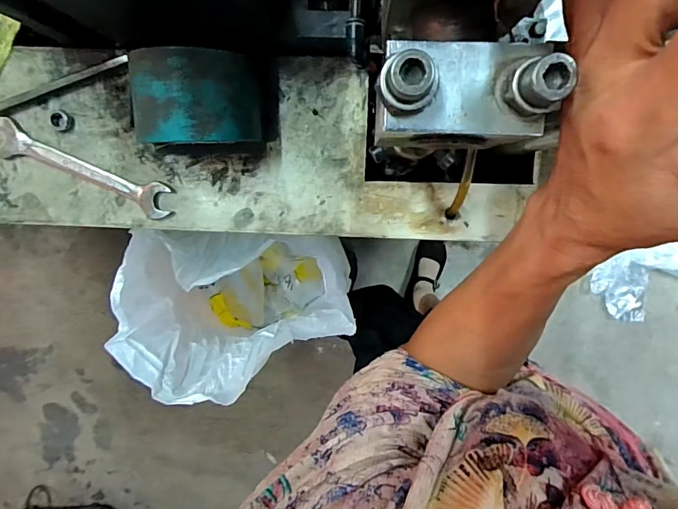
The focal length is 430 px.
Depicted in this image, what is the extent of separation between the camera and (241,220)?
41.2 centimetres

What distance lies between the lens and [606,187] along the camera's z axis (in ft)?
0.55

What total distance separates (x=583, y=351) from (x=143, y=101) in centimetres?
151.0

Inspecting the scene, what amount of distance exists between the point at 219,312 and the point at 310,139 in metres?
0.71

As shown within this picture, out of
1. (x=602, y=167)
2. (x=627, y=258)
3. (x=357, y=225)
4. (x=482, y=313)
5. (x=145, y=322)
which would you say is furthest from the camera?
(x=627, y=258)

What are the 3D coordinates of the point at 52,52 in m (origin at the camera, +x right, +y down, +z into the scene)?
(-0.253, -0.178, 0.382)

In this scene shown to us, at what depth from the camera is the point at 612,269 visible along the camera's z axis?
1.30 m

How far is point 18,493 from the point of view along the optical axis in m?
1.72

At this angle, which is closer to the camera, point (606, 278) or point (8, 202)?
point (8, 202)

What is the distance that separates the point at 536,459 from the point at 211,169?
0.34 metres

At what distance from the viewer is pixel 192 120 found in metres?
0.32

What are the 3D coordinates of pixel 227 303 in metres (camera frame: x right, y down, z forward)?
(-0.263, 0.117, 1.026)

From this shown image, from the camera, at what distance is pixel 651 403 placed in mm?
1448

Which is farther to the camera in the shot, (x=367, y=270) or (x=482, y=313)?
(x=367, y=270)

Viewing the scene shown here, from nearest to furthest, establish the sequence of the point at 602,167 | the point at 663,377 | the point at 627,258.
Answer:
the point at 602,167 < the point at 627,258 < the point at 663,377

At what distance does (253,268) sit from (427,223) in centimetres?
64.9

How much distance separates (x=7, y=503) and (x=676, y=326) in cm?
253.6

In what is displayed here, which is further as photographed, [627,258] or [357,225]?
[627,258]

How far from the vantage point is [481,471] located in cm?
23.4

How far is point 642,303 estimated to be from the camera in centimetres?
137.0

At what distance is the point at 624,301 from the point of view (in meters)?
1.35

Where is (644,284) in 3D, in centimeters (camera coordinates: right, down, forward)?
(95.1, 9.4, 135.0)

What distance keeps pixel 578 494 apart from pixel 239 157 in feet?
1.17
